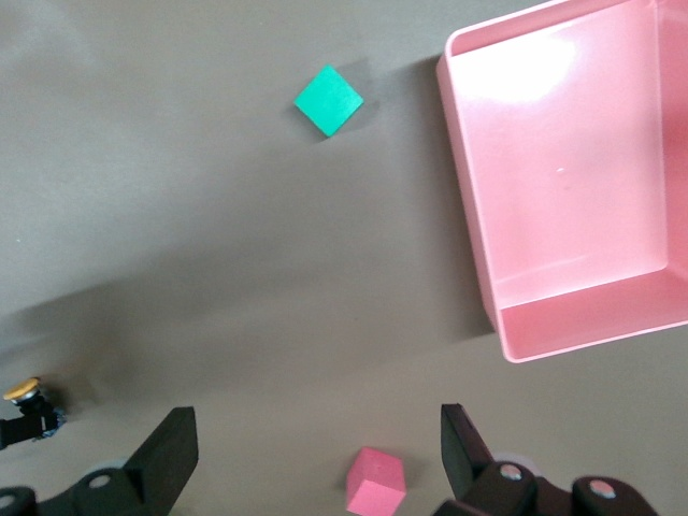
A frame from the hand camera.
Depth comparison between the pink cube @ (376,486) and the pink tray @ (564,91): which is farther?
the pink cube

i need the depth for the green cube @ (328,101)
39.8 cm

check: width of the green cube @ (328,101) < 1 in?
no

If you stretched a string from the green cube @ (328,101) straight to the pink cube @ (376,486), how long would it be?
47.1 cm

